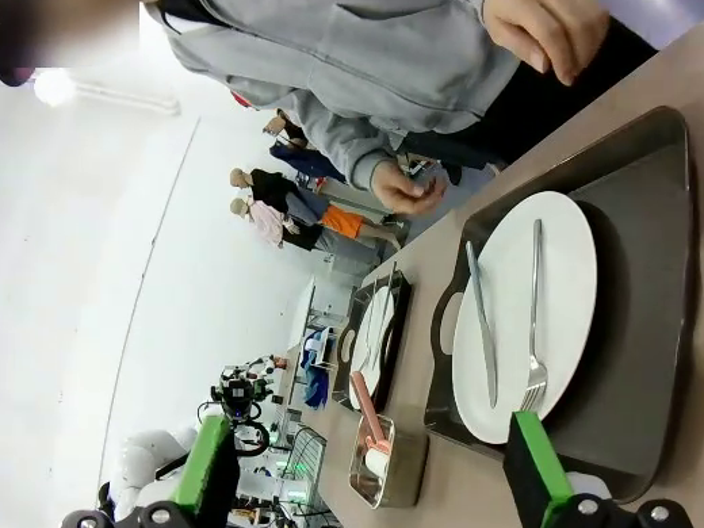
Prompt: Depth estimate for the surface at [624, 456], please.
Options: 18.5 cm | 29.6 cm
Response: 29.6 cm

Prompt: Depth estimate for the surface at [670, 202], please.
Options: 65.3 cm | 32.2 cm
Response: 32.2 cm

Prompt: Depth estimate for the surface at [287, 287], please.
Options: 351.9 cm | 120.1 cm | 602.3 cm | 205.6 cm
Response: 602.3 cm

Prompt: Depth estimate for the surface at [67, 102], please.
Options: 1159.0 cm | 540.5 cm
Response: 540.5 cm

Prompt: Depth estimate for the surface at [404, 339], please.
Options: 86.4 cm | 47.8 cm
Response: 86.4 cm

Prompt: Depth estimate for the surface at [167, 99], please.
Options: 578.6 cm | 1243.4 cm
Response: 578.6 cm

